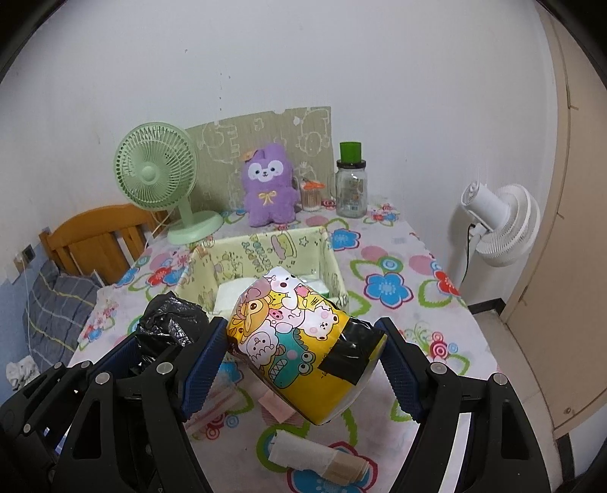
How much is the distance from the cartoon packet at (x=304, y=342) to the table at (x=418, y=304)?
0.286 m.

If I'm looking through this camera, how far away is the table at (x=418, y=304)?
0.319 m.

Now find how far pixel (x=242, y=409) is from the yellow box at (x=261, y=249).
0.220 m.

